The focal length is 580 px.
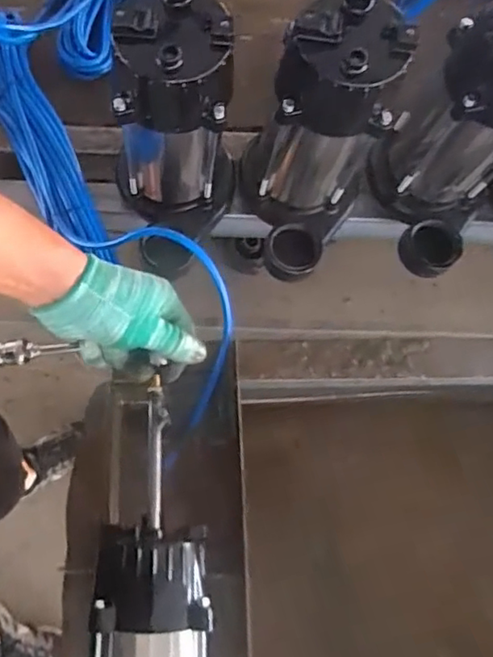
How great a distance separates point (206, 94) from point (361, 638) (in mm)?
648

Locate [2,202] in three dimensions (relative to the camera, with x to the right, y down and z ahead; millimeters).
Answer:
(-177, -91, 397)

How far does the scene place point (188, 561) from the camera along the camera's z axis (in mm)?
448

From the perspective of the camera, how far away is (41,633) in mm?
1146

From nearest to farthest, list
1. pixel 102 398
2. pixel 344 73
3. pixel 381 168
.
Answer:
pixel 344 73 → pixel 102 398 → pixel 381 168

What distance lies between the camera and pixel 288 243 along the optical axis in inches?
23.53

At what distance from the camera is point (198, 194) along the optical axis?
0.558m

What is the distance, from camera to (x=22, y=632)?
1121 millimetres

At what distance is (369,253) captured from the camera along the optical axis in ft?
4.634

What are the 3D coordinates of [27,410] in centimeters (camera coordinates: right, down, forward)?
(-49.7, 18.3, 129.4)

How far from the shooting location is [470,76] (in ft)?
1.444

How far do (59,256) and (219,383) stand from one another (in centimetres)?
20.3

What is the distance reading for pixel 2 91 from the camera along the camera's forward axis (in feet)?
1.869

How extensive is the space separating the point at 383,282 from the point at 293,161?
930mm

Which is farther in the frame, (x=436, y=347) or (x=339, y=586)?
(x=339, y=586)

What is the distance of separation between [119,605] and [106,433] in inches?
6.37

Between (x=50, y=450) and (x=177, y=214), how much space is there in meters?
0.782

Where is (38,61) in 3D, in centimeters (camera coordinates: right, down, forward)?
(-25.3, -32.6, 65.7)

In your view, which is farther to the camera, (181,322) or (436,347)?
(436,347)

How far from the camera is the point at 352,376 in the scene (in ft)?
1.929

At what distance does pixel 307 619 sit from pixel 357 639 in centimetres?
6.1

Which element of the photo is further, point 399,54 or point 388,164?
point 388,164

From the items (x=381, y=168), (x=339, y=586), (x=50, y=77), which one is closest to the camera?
(x=381, y=168)
